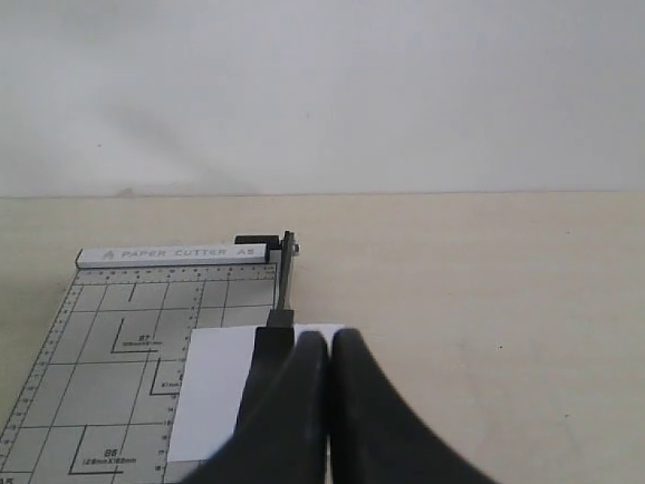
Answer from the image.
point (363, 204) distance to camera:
0.62 meters
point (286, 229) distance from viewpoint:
0.58 meters
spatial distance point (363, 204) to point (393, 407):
0.53 meters
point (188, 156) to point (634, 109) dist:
0.47 meters
